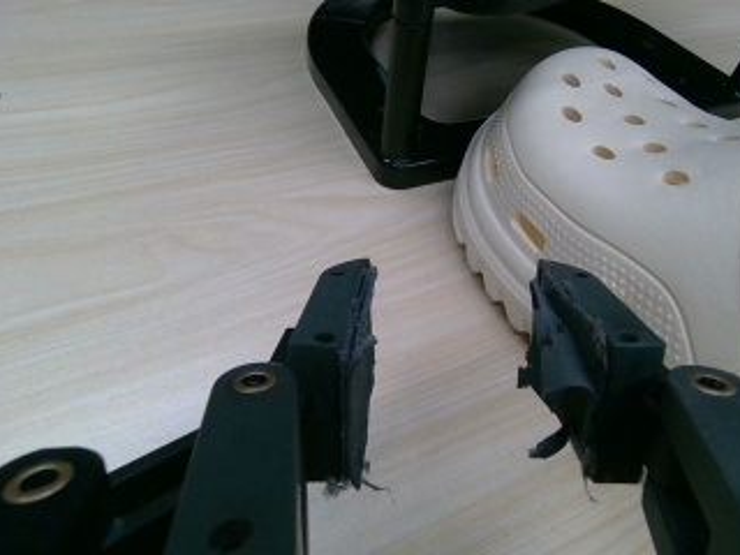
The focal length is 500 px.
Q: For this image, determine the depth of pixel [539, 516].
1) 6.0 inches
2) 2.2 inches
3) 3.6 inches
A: 1
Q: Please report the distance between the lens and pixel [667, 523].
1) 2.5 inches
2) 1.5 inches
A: 1
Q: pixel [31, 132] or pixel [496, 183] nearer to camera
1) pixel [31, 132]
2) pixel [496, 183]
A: 2
